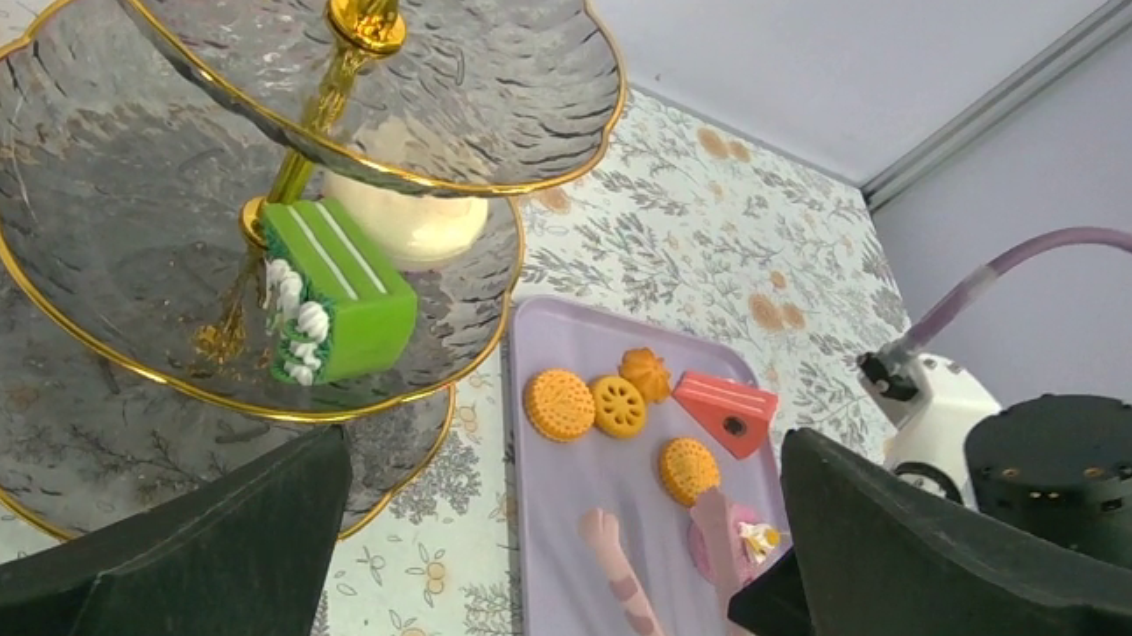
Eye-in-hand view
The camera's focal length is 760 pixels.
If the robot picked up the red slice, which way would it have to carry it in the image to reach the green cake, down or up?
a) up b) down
a
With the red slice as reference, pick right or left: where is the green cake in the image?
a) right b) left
b
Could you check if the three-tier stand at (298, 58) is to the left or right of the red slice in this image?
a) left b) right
a
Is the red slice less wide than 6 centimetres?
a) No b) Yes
b
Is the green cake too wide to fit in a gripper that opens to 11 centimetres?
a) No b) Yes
a
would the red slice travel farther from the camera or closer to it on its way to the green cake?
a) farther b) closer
b
